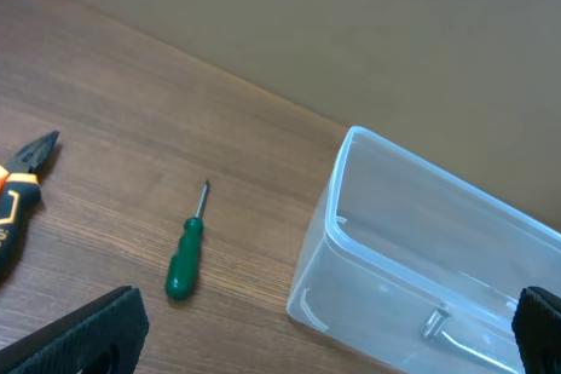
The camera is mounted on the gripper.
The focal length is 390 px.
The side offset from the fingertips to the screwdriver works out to 10.4cm left.
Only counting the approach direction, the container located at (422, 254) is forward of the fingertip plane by 28.9cm.
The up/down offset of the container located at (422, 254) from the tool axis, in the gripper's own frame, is 21.5cm down.
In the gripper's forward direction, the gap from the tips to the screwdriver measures 14.2cm.
